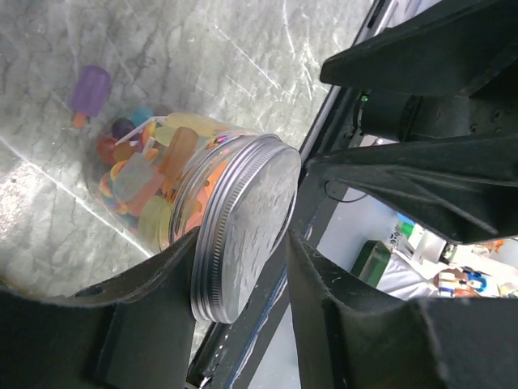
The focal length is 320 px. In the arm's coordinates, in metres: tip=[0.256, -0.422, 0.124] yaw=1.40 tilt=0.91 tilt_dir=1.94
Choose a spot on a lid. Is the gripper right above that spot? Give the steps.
Lid: pixel (247, 216)
Spot straight below the gripper: (245, 234)
Gap right in the picture ≈ -0.008 m
Gap up in the picture ≈ 0.016 m
Picture right, in the arm's axes = (cos(yaw), sin(yaw)) = (cos(1.40), sin(1.40)) = (0.170, 0.985)
Picture up, in the arm's axes = (-sin(yaw), cos(yaw)) = (-0.985, 0.170)
Move = gap right × picture right + gap up × picture up = -0.008 × (0.170, 0.985) + 0.016 × (-0.985, 0.170) = (-0.017, -0.005) m
Goal = tip + move = (0.256, -0.422) + (-0.017, -0.005) = (0.239, -0.427) m
Distance to move = √((-0.017)² + (-0.005)²) = 0.018 m
Lined up (within 0.02 m)? 0.018 < 0.02, so yes
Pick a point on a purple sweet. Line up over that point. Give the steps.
Purple sweet: pixel (94, 83)
Spot straight below the gripper: (245, 234)
Gap right in the picture ≈ -0.014 m
Gap up in the picture ≈ 0.059 m
Picture right, in the arm's axes = (cos(yaw), sin(yaw)) = (cos(1.40), sin(1.40)) = (0.170, 0.985)
Picture up, in the arm's axes = (-sin(yaw), cos(yaw)) = (-0.985, 0.170)
Move = gap right × picture right + gap up × picture up = -0.014 × (0.170, 0.985) + 0.059 × (-0.985, 0.170) = (-0.060, -0.004) m
Goal = tip + move = (0.256, -0.422) + (-0.060, -0.004) = (0.196, -0.426) m
Distance to move = √((-0.060)² + (-0.004)²) = 0.060 m
Lined up before the move (within 0.02 m)? 0.060 ≥ 0.02, so no
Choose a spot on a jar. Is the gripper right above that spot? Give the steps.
Jar: pixel (176, 172)
Spot straight below the gripper: (245, 234)
Gap right in the picture ≈ -0.011 m
Gap up in the picture ≈ 0.023 m
Picture right, in the arm's axes = (cos(yaw), sin(yaw)) = (cos(1.40), sin(1.40)) = (0.170, 0.985)
Picture up, in the arm's axes = (-sin(yaw), cos(yaw)) = (-0.985, 0.170)
Move = gap right × picture right + gap up × picture up = -0.011 × (0.170, 0.985) + 0.023 × (-0.985, 0.170) = (-0.025, -0.007) m
Goal = tip + move = (0.256, -0.422) + (-0.025, -0.007) = (0.231, -0.429) m
Distance to move = √((-0.025)² + (-0.007)²) = 0.026 m
Lined up (within 0.02 m)? 0.026 ≥ 0.02, so no
